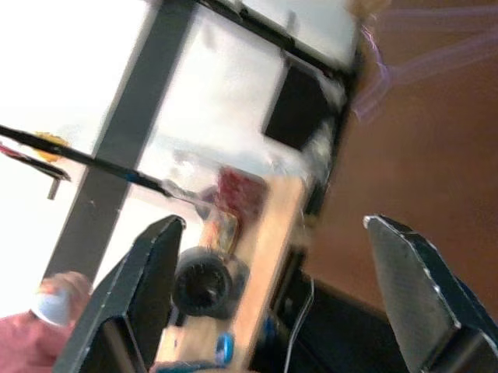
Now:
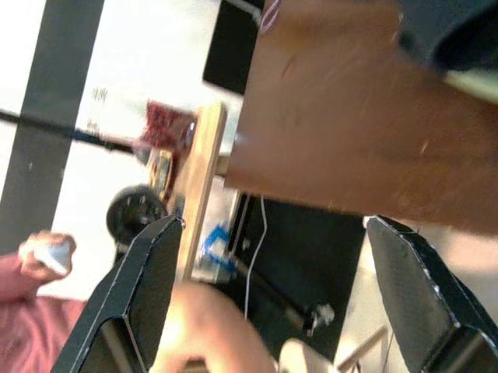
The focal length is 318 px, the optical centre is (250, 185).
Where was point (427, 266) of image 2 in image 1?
on the gripper
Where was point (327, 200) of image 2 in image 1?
hidden
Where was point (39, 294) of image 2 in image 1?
hidden
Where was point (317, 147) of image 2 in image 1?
hidden
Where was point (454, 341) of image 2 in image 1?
on the gripper
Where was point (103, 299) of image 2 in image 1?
on the gripper
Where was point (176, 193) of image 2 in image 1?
[238, 260]
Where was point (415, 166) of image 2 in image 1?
out of view
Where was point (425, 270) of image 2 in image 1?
on the gripper
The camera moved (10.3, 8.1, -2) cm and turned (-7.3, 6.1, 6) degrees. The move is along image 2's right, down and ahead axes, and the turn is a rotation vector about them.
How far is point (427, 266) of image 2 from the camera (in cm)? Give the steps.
In image 1: it moves with the camera, so can't triangulate
Estimated depth ≈ 7.6 cm
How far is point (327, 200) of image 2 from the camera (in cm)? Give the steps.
In image 1: hidden, so can't triangulate
Estimated depth ≈ 40.7 cm
